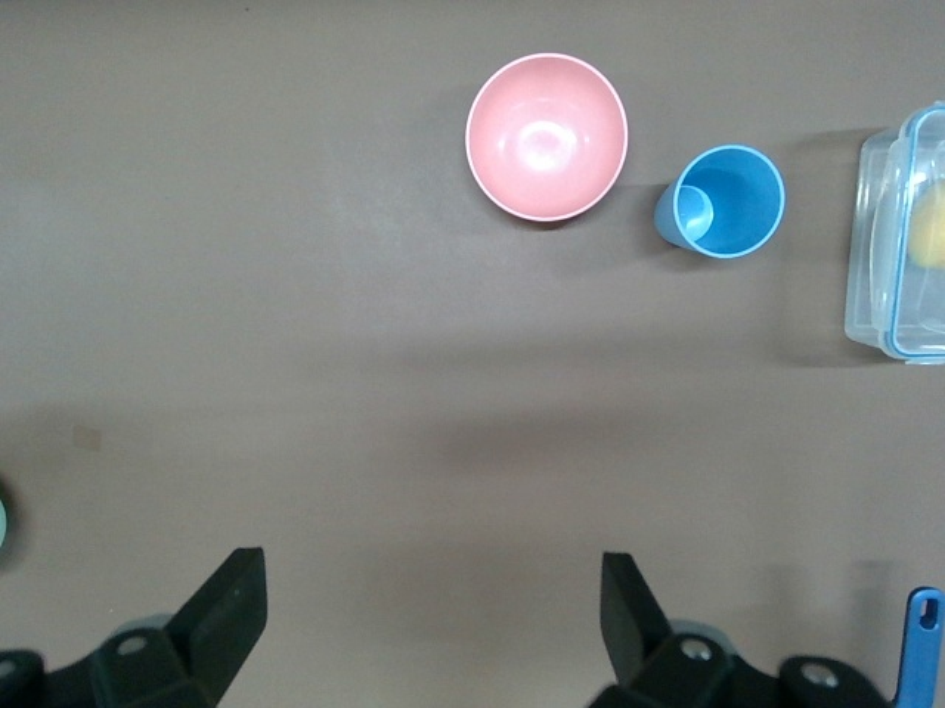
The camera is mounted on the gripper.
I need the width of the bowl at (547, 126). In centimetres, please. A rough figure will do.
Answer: Close to 14 centimeters.
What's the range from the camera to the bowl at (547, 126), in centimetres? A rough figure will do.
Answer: Estimated at 51 centimeters.
